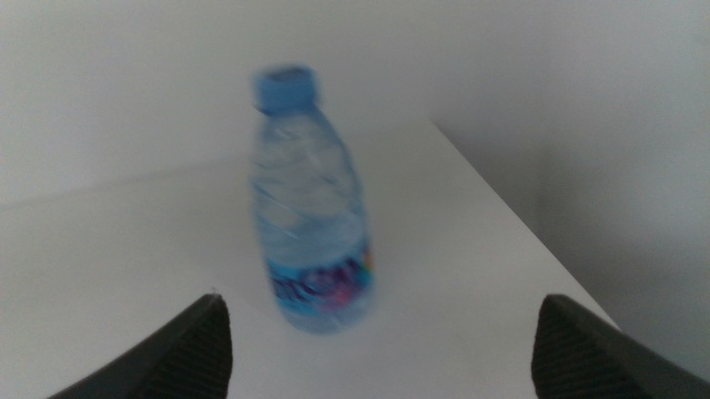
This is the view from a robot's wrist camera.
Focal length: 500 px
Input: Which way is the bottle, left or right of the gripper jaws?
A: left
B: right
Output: A
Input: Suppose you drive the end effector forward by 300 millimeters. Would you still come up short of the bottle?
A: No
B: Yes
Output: A
